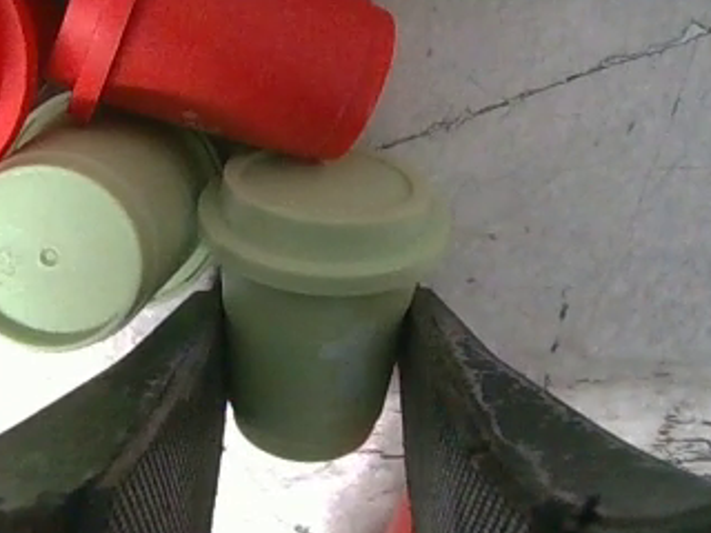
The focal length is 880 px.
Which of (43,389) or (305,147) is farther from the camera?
(43,389)

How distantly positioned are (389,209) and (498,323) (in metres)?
0.046

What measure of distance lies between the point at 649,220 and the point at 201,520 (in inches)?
3.49

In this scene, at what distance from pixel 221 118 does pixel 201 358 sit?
3.2 centimetres

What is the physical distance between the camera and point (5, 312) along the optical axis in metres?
0.108

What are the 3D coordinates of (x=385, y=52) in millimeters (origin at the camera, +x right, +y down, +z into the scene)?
(4, -29, 117)

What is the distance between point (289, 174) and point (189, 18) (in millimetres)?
29

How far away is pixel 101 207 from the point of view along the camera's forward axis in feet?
0.339

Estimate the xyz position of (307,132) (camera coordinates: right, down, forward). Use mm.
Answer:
(-7, -19, 121)

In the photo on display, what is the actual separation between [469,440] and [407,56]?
7.4cm

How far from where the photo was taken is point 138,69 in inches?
4.18

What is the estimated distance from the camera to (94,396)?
95 millimetres

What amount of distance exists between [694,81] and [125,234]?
0.314 feet

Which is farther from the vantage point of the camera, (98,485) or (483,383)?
(483,383)

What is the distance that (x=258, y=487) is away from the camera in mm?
165

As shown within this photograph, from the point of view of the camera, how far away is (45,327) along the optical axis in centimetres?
10.9

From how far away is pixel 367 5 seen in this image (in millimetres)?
116

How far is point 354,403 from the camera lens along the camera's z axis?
13.4 cm

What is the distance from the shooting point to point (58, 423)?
0.088 m

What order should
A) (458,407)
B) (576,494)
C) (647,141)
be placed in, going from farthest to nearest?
(647,141)
(458,407)
(576,494)

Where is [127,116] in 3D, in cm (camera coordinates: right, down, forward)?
(-3.1, -2.1, 11.7)

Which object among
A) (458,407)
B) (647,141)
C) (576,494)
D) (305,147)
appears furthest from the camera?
(647,141)

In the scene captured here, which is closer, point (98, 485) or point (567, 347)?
point (98, 485)
